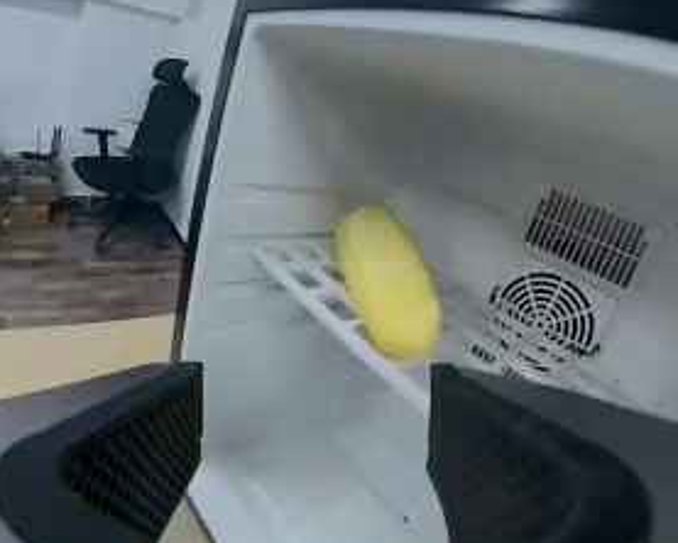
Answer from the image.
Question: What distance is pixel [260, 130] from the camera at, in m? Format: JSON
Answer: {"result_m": 0.23}

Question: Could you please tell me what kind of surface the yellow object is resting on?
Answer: A white slatted rack

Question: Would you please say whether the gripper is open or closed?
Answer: The gripper is open.

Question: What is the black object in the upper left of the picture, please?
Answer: An office chair

